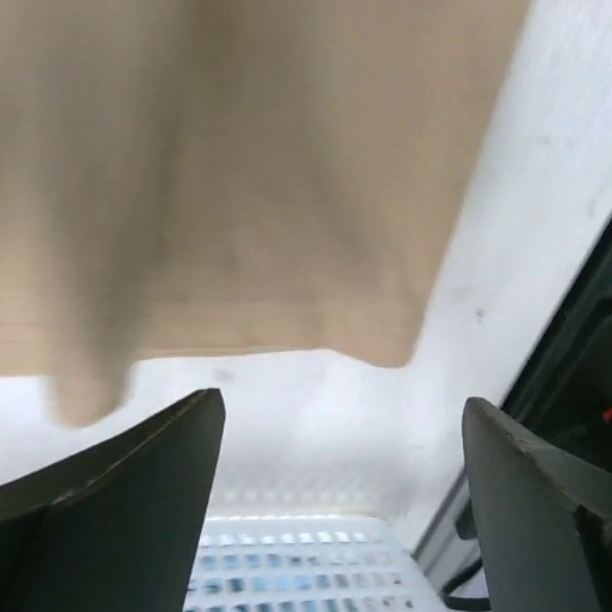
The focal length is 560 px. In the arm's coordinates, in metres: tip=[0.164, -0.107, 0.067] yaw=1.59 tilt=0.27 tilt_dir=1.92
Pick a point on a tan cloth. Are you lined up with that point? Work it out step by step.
Tan cloth: pixel (172, 176)
Spot straight below the gripper: (303, 272)
Gap right in the picture: about -0.034 m
Gap up in the picture: about 0.042 m
Picture right, in the arm's axes = (cos(yaw), sin(yaw)) = (cos(1.59), sin(1.59)) = (-0.019, 1.000)
Picture up, in the arm's axes = (-sin(yaw), cos(yaw)) = (-1.000, -0.019)
Move = gap right * picture right + gap up * picture up = -0.034 * (-0.019, 1.000) + 0.042 * (-1.000, -0.019) = (-0.041, -0.035) m
New position = tip + move = (0.164, -0.107) + (-0.041, -0.035) = (0.123, -0.142) m
Length of the move = sqrt((-0.041)^2 + (-0.035)^2) = 0.054 m
Lined up (within 0.02 m)? 0.054 >= 0.02, so no
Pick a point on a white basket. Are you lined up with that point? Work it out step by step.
White basket: pixel (291, 597)
Spot straight below the gripper: (303, 272)
Gap right in the picture: about -0.026 m
Gap up in the picture: about -0.152 m
Picture right, in the arm's axes = (cos(yaw), sin(yaw)) = (cos(1.59), sin(1.59)) = (-0.019, 1.000)
Picture up, in the arm's axes = (-sin(yaw), cos(yaw)) = (-1.000, -0.019)
Move = gap right * picture right + gap up * picture up = -0.026 * (-0.019, 1.000) + (-0.152) * (-1.000, -0.019) = (0.152, -0.023) m
New position = tip + move = (0.164, -0.107) + (0.152, -0.023) = (0.316, -0.130) m
Length of the move = sqrt(0.152^2 + (-0.023)^2) = 0.154 m
Lined up (within 0.02 m)? 0.154 >= 0.02, so no
